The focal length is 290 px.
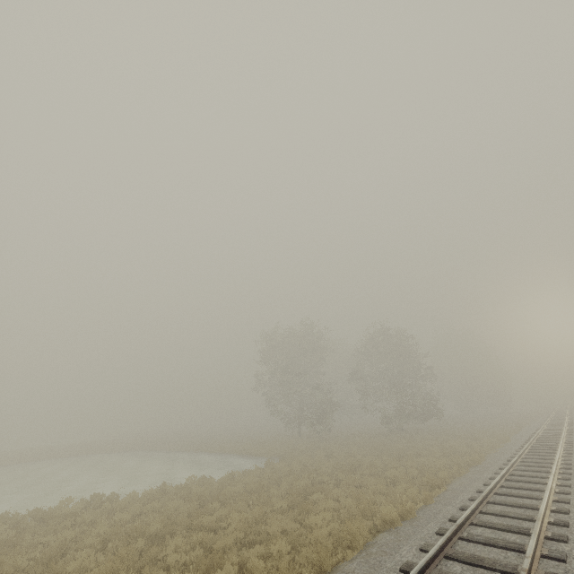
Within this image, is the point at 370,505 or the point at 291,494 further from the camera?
the point at 291,494

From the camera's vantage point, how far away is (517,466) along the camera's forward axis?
13.5 metres

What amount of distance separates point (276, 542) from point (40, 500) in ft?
59.6

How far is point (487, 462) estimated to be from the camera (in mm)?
15625

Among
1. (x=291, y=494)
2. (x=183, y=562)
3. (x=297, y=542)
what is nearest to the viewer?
(x=183, y=562)

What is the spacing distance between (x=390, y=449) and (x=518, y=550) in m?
18.0

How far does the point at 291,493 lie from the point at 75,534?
7.76m

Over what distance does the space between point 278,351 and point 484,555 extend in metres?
30.0

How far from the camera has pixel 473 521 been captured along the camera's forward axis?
25.4 feet

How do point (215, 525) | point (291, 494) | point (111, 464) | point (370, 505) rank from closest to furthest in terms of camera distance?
point (215, 525) < point (370, 505) < point (291, 494) < point (111, 464)

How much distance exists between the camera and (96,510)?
11.7 meters

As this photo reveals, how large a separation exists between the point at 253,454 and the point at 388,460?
43.9 feet

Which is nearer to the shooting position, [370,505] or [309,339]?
[370,505]

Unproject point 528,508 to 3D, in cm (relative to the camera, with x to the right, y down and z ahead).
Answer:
(714, 653, 848)

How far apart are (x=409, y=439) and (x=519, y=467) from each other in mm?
14440

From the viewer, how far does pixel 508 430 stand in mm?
28109

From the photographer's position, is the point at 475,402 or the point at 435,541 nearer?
the point at 435,541

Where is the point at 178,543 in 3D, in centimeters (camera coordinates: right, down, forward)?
(-310, 735, 823)

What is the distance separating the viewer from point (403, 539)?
7.47 meters

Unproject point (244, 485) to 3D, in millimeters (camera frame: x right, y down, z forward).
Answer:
(-2138, 9972, 14406)
